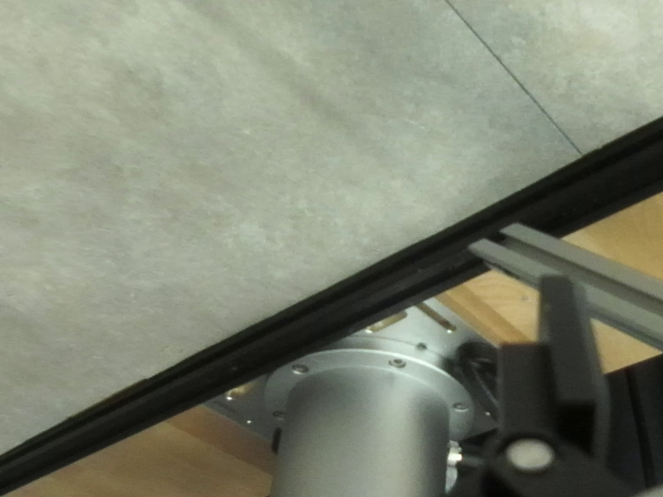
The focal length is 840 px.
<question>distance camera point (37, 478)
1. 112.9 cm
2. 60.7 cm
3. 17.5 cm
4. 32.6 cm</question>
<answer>2</answer>
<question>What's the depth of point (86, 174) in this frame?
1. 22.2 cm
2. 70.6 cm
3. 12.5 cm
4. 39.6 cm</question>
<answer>4</answer>
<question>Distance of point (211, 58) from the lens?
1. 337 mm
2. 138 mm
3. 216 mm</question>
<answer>1</answer>
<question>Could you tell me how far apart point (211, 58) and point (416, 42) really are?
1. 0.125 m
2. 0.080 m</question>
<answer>2</answer>
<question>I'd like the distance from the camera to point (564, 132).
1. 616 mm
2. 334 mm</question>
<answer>2</answer>
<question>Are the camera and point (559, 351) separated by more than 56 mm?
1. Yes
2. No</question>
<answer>1</answer>
